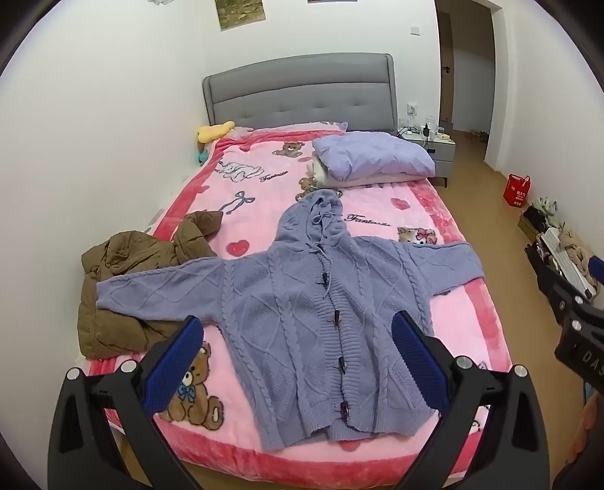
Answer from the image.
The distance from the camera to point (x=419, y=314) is 0.48 m.
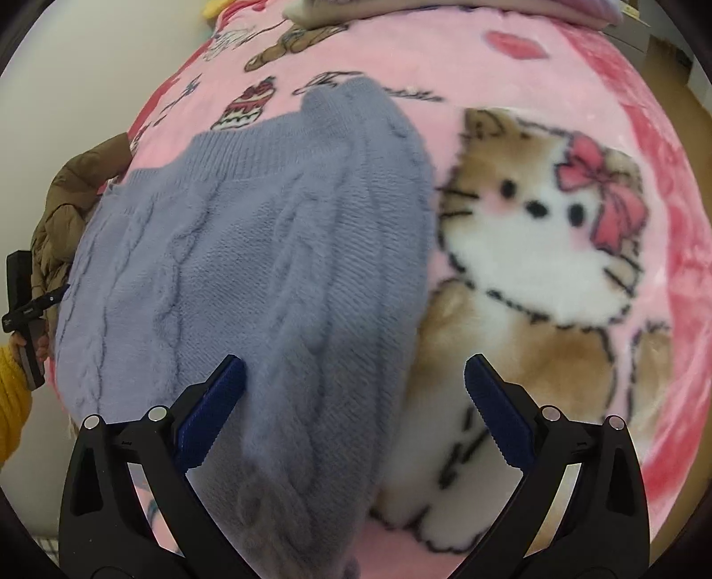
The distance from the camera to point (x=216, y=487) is 0.10 m.
